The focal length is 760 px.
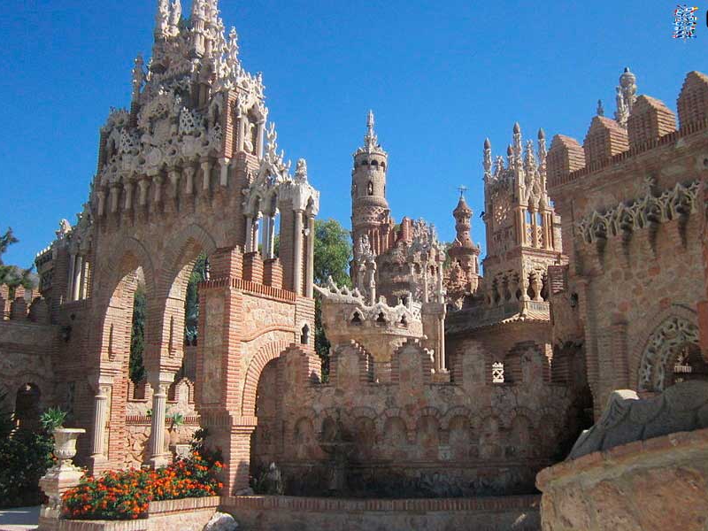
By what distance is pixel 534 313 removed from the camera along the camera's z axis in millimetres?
32745

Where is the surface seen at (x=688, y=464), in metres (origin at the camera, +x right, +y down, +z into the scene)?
(1.56, 0.92, 3.48)

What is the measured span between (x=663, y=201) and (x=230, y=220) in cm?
1108

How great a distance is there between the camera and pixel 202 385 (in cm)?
1566

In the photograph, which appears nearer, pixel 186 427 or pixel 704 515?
pixel 704 515

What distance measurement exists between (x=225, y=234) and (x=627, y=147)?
10.4 metres

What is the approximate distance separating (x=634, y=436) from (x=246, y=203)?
16.5m

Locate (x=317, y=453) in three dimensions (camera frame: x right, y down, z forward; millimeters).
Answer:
(-755, 3875, 15611)

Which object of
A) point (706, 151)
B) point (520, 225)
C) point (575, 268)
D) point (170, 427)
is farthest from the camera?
point (520, 225)

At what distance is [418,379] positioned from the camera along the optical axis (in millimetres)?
15066

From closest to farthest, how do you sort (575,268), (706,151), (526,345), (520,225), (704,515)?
(704,515) < (706,151) < (575,268) < (526,345) < (520,225)

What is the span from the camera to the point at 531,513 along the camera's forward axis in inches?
532

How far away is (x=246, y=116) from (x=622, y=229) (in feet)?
35.9

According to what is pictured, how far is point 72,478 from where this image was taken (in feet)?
47.0

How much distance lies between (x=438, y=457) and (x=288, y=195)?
7.89 metres

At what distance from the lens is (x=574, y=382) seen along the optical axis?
52.3 ft

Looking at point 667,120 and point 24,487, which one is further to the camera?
point 24,487

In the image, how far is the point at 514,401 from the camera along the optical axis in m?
15.1

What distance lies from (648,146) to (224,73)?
12.2 metres

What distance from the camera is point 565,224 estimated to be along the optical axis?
591 inches

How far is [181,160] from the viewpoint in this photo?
21.1 m

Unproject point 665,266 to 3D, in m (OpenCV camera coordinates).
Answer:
(5.38, 0.02, 12.90)

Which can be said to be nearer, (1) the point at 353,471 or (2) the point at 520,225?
(1) the point at 353,471
